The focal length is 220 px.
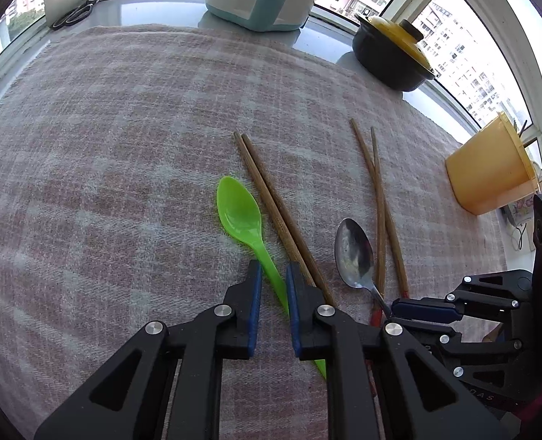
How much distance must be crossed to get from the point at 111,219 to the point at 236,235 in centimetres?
7.9

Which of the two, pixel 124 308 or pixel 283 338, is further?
pixel 283 338

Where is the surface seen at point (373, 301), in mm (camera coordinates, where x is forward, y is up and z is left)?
(147, -62, -77)

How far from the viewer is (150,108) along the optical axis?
0.139 meters

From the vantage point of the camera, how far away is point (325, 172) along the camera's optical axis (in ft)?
0.557

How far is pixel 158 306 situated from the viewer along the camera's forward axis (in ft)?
0.341

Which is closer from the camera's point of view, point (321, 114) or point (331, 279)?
point (331, 279)

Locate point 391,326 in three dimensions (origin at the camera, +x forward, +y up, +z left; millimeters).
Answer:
(68, -40, -45)

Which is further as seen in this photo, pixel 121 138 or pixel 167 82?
pixel 167 82

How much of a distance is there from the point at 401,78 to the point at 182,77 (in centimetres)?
33.6

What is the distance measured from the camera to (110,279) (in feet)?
0.322

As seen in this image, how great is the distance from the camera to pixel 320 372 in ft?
0.388

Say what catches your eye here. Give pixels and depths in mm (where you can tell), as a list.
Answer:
- green plastic spoon [240,210]: 133 mm
- pink checked cloth [125,163]: 121 mm
- orange bucket [487,171]
- yellow lid [395,31]
- teal-and-white container [259,5]

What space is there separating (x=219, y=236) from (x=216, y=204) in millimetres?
19

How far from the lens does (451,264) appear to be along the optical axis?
0.197 meters

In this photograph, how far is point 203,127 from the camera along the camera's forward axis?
148mm

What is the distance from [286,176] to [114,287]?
13.5 cm

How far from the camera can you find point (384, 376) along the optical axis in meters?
0.055
